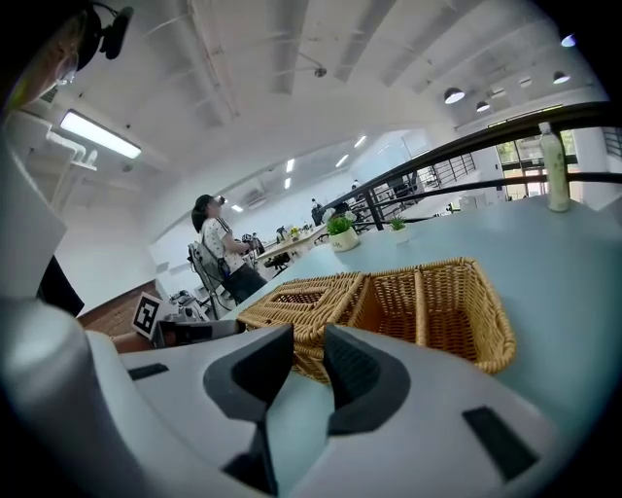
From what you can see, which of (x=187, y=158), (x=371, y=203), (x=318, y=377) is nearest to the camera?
(x=318, y=377)

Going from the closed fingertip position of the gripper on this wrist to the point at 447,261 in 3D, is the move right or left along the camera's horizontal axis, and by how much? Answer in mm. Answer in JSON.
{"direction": "right", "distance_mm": 162}

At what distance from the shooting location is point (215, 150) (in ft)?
6.70

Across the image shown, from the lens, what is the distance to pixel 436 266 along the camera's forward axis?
0.14 meters

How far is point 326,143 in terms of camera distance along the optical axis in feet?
7.98

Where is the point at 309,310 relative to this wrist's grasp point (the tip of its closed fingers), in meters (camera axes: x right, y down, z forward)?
(0.005, 0.017, 0.061)

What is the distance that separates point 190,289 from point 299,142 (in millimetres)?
4004

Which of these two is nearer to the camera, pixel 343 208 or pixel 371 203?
pixel 371 203

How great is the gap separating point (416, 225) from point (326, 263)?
382 mm

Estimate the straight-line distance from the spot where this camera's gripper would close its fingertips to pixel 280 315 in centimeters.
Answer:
9.2

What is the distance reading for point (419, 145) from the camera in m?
3.51

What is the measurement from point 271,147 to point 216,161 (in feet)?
3.35

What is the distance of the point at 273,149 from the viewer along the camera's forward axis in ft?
7.41

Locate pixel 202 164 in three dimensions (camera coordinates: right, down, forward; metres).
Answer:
(-1.931, -1.554, 2.039)

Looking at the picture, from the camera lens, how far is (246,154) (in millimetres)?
2177

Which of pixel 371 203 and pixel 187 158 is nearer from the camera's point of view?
pixel 371 203

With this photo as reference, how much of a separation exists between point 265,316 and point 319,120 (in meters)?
3.44

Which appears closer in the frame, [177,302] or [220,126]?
[177,302]

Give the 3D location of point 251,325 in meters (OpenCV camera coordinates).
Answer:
(-0.090, 0.111, 0.199)

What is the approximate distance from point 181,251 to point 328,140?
13.823 ft

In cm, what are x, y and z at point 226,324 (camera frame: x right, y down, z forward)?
(-12.5, 10.8, 18.9)

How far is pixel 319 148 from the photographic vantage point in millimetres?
2459

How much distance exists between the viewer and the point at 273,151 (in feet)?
7.44

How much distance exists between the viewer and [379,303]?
19.6 cm

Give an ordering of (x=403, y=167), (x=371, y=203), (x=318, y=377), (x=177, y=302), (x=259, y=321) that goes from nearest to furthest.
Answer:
(x=318, y=377) → (x=259, y=321) → (x=403, y=167) → (x=371, y=203) → (x=177, y=302)

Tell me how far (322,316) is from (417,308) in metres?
0.09

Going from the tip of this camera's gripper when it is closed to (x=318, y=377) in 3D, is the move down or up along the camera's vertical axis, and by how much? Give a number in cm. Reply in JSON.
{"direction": "down", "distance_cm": 10.8}
